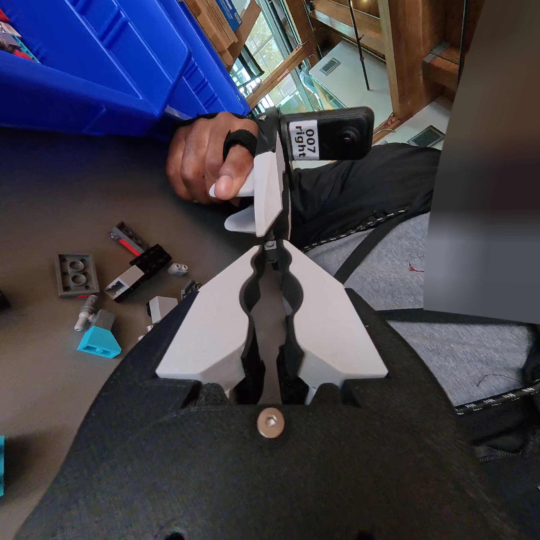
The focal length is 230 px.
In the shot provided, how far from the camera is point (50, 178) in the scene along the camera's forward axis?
0.459ft

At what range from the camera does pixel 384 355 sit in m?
0.068

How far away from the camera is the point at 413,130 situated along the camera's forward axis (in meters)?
3.625

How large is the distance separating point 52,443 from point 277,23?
7059 millimetres

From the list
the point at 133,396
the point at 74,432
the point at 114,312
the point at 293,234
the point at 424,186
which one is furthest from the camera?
the point at 293,234

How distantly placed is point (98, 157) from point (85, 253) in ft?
0.324

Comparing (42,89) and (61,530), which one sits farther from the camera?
(42,89)

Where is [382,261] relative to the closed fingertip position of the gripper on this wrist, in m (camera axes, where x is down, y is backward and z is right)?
(0.006, -0.128, 0.139)

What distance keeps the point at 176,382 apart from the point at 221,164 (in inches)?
7.24

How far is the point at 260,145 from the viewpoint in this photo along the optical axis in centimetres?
16.4

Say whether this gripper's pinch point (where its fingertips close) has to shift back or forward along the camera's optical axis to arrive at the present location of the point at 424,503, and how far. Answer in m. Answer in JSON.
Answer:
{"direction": "back", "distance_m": 0.113}

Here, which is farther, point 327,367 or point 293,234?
point 293,234

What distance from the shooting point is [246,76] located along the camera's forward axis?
2207 mm

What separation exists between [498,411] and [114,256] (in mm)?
312

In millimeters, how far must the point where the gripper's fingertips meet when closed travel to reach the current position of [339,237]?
206

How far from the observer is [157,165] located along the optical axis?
253 mm

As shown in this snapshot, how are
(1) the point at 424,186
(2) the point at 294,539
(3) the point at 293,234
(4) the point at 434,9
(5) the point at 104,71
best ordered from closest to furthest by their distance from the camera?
(2) the point at 294,539, (5) the point at 104,71, (1) the point at 424,186, (3) the point at 293,234, (4) the point at 434,9

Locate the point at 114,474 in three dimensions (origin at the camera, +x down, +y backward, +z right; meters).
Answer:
(0.039, -0.043, -0.030)

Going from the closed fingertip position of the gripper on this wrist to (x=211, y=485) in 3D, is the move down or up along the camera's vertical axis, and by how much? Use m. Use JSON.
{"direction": "down", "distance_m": 0.056}

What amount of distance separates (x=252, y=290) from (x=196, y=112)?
378 mm

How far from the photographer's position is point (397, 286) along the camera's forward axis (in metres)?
0.258

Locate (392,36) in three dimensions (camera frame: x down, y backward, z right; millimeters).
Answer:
(-3003, -2916, 1573)

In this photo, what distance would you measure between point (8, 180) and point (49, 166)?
30mm

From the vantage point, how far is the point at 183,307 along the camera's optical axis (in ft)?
0.285

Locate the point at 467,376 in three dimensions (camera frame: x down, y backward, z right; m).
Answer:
(0.095, -0.201, 0.176)

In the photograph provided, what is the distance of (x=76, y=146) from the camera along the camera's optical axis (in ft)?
0.557

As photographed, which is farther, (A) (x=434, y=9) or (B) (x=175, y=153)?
(A) (x=434, y=9)
